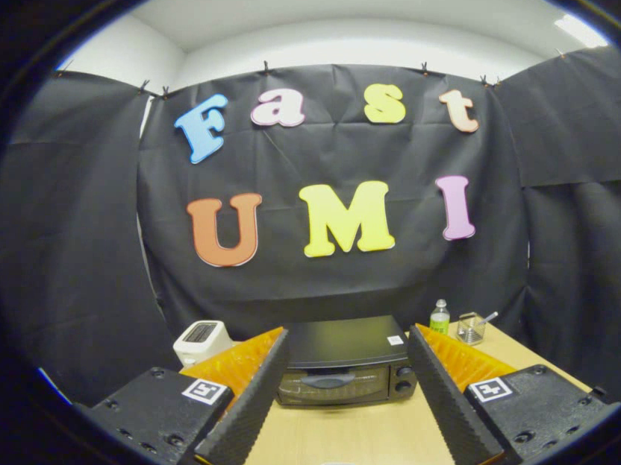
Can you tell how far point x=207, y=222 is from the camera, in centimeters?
The depth is 86.1 centimeters.
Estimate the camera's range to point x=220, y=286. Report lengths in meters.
Somewhere near 0.853 meters.
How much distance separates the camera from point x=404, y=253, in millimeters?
Point x=404, y=253 sits about 832 millimeters away.
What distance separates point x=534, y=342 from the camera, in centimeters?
Point x=534, y=342 sits about 65.7 centimeters away.
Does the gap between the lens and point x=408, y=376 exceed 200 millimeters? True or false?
true
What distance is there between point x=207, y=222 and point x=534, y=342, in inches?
Roughly 64.7 inches in a straight line.
